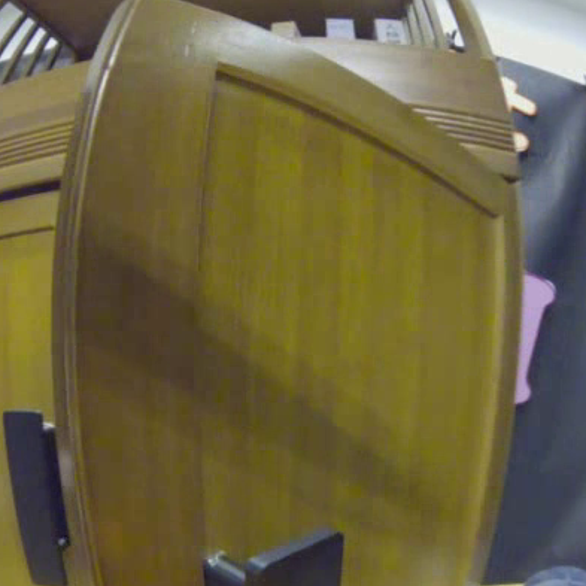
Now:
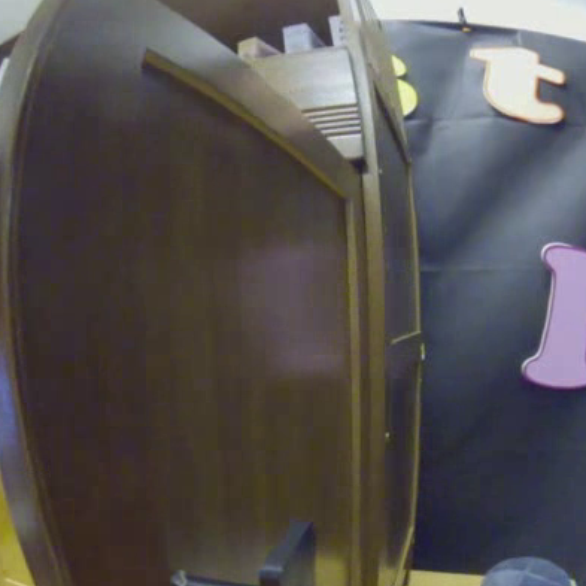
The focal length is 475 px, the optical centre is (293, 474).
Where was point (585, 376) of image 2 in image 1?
[525, 393]
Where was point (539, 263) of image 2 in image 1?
hidden
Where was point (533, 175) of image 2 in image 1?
hidden
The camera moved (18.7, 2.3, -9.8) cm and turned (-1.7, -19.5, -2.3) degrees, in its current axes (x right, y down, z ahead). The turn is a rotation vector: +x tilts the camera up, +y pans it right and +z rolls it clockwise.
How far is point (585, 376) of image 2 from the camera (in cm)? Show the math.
In image 1: (525, 393)
Lens distortion: too large to triangulate
Estimated depth ≈ 74.7 cm
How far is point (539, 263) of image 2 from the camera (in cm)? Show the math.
In image 1: hidden, so can't triangulate
Estimated depth ≈ 69.8 cm
